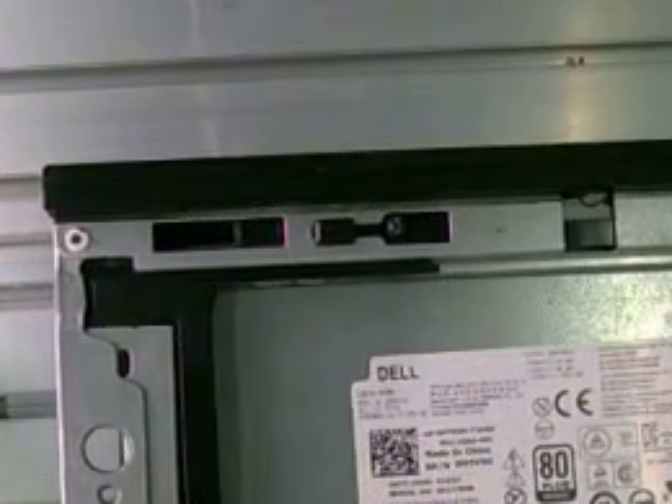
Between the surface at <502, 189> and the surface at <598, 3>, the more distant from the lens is the surface at <598, 3>.
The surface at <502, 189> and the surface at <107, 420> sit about 9.2 cm from each other.
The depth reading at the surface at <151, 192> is 20.3 cm.
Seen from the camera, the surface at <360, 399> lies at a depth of 21.5 cm.
